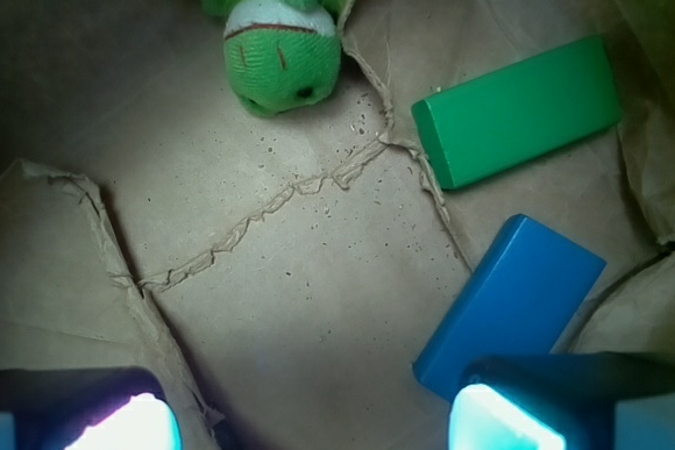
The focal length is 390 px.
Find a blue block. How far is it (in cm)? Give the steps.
Position in the image: (513, 301)
Edges: (462, 290), (551, 347)
Span in the image = sqrt((551 - 462)^2 + (347 - 290)^2) = 106 px
Actual span ≈ 3.6 cm
Distance = focal length * actual span / span in the image = 390 * 3.6 / 106 = 13.2 cm
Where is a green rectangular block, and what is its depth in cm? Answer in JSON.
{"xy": [519, 112], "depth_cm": 12.8}
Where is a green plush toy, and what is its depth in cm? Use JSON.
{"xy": [283, 45], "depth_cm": 11.5}
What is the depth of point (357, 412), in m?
0.143
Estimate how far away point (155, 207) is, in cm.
15.2
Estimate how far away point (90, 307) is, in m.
0.148
